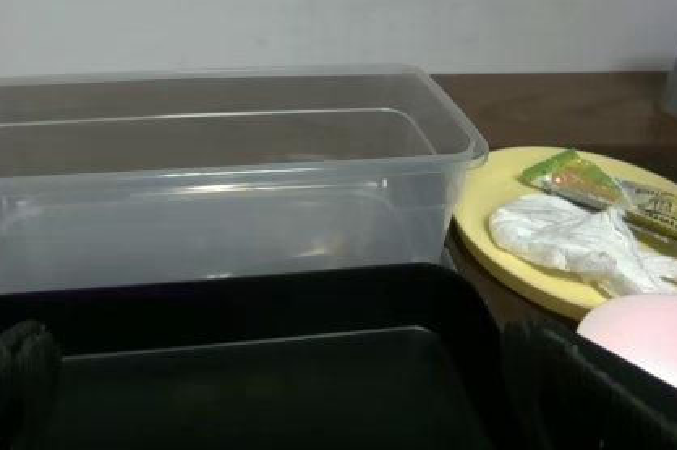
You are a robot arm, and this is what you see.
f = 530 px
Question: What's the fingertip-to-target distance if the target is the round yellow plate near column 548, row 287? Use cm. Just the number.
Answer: 28.9

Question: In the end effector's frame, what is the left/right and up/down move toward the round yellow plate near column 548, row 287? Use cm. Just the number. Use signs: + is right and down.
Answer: (16.9, 14.2)

